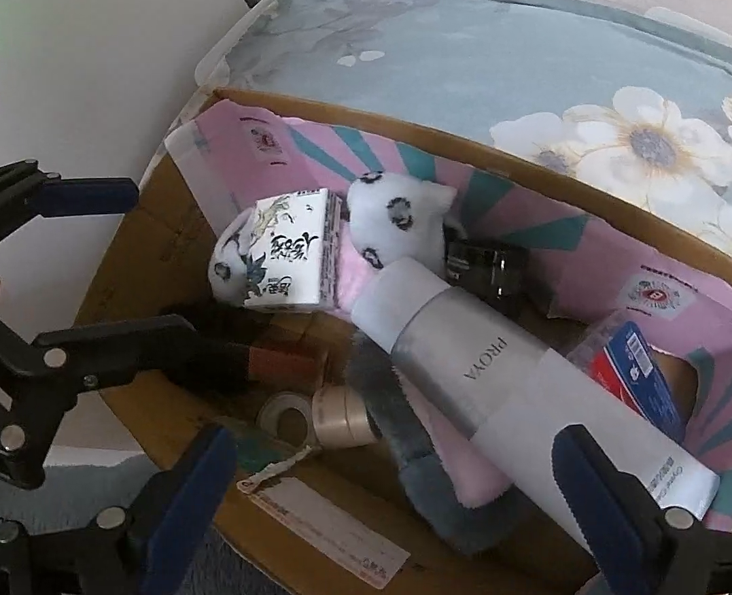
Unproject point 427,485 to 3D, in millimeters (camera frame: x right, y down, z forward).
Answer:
(26, 82, 169)

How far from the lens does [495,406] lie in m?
0.13

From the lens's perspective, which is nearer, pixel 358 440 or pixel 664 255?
pixel 664 255

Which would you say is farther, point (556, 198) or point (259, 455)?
point (259, 455)

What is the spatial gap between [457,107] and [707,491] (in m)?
0.27

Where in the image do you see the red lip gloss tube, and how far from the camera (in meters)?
(282,364), 0.232 meters

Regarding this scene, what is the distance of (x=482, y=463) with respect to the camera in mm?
143

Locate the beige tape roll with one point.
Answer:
(346, 415)

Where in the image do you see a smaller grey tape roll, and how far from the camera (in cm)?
[289,414], 24.6 cm

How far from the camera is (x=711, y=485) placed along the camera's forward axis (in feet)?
0.33

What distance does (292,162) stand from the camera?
9.31 inches

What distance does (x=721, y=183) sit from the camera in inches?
7.57

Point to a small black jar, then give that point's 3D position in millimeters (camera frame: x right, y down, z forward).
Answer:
(486, 266), at (53, -14, 179)

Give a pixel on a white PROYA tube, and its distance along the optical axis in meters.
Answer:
[479,375], 0.139 meters

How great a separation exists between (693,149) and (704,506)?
0.752 feet

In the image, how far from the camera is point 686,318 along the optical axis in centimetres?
14.1

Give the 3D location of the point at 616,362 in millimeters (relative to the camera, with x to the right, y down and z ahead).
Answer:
(102, 26, 147)

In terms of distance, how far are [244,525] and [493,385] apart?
10.8 centimetres

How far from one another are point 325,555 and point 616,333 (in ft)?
0.49

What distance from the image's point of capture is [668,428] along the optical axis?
5.70 inches

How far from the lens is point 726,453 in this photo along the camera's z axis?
106mm

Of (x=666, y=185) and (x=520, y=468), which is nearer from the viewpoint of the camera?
(x=520, y=468)
